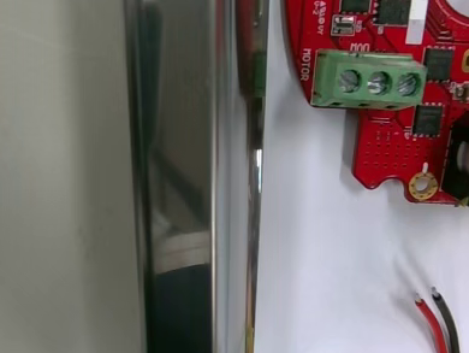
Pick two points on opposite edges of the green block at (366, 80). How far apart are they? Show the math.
Real size ≈ 2.0 cm
Endpoints: (315, 77), (425, 84)
Size in the image = √((425 − 315)² + (84 − 77)²) = 110 px
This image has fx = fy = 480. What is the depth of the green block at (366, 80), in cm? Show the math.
Depth = focal length × real size / size in the image = 480 × 2.0 / 110 = 8.7 cm
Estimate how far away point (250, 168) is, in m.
0.10
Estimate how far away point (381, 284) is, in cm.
11.0
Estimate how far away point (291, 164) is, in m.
0.10
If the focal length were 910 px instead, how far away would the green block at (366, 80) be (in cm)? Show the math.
Depth = focal length × real size / size in the image = 910 × 2.0 / 110 = 16.5 cm
